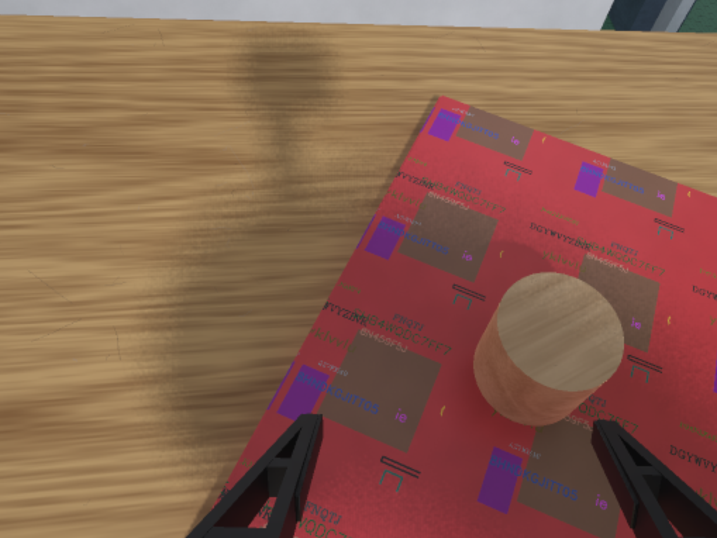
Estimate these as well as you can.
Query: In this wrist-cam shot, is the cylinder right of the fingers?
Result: Yes
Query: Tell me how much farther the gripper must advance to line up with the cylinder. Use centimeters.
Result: 5.1 centimetres
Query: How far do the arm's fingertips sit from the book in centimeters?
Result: 7.3 centimetres
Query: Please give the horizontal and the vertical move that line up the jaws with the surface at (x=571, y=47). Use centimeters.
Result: Right: 7.9 centimetres, then up: 9.0 centimetres
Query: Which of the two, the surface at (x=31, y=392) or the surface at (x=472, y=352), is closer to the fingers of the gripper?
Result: The surface at (x=472, y=352)
